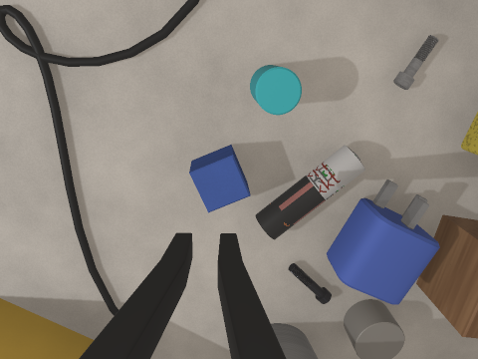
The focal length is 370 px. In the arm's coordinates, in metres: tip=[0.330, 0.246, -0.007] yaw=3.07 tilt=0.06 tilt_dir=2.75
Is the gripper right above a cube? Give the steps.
Cube: at (219, 179)
Where the gripper would land: (208, 192)
Gap right in the picture ≈ 0.006 m
Gap up in the picture ≈ 0.006 m
Picture right, in the arm's axes = (cos(yaw), sin(yaw)) = (cos(3.07), sin(3.07)) = (-0.997, 0.072)
Picture up, in the arm's axes = (-sin(yaw), cos(yaw)) = (-0.072, -0.997)
Move = gap right * picture right + gap up * picture up = 0.006 * (-0.997, 0.072) + 0.006 * (-0.072, -0.997) = (-0.006, -0.006) m
Target = tip + move = (0.330, 0.246) + (-0.006, -0.006) = (0.324, 0.240) m
Distance to move = sqrt((-0.006)^2 + (-0.006)^2) = 0.008 m
Lined up (within 0.02 m)? 0.008 < 0.02, so yes
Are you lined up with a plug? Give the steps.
Plug: at (382, 247)
Where the gripper would land: (208, 192)
Gap right in the picture ≈ 0.091 m
Gap up in the picture ≈ -0.029 m
Picture right, in the arm's axes = (cos(yaw), sin(yaw)) = (cos(3.07), sin(3.07)) = (-0.997, 0.072)
Picture up, in the arm's axes = (-sin(yaw), cos(yaw)) = (-0.072, -0.997)
Move = gap right * picture right + gap up * picture up = 0.091 * (-0.997, 0.072) + (-0.029) * (-0.072, -0.997) = (-0.089, 0.035) m
Target = tip + move = (0.330, 0.246) + (-0.089, 0.035) = (0.241, 0.281) m
Distance to move = sqrt((-0.089)^2 + 0.035^2) = 0.096 m
Lined up (within 0.02 m)? 0.096 >= 0.02, so no
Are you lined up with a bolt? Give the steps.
Bolt: at (311, 284)
Where the gripper would land: (208, 192)
Gap right in the picture ≈ 0.063 m
Gap up in the picture ≈ -0.070 m
Picture right, in the arm's axes = (cos(yaw), sin(yaw)) = (cos(3.07), sin(3.07)) = (-0.997, 0.072)
Picture up, in the arm's axes = (-sin(yaw), cos(yaw)) = (-0.072, -0.997)
Move = gap right * picture right + gap up * picture up = 0.063 * (-0.997, 0.072) + (-0.070) * (-0.072, -0.997) = (-0.058, 0.074) m
Target = tip + move = (0.330, 0.246) + (-0.058, 0.074) = (0.272, 0.320) m
Distance to move = sqrt((-0.058)^2 + 0.074^2) = 0.094 m
Lined up (within 0.02 m)? 0.094 >= 0.02, so no
